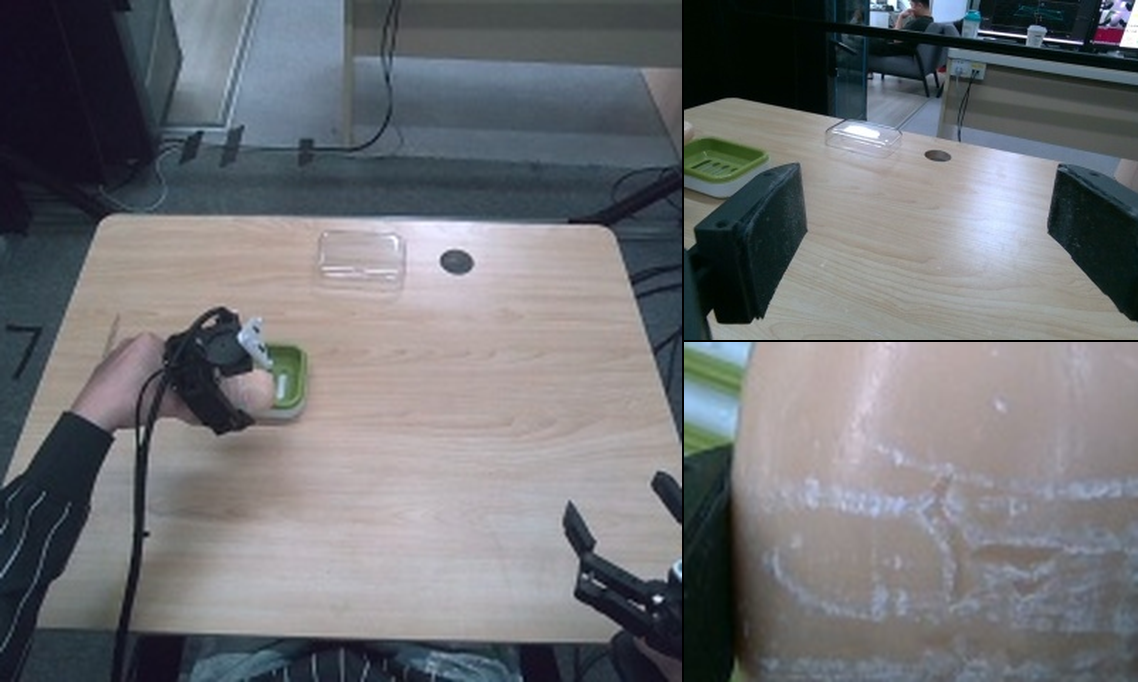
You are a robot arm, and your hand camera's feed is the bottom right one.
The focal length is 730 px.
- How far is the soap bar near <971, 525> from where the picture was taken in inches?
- The distance between the lens and the soap bar near <971, 525> is 2.6 inches.
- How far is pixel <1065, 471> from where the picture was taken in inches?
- The distance between the lens and pixel <1065, 471> is 2.6 inches.
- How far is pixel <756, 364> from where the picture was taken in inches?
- The distance between the lens and pixel <756, 364> is 2.9 inches.
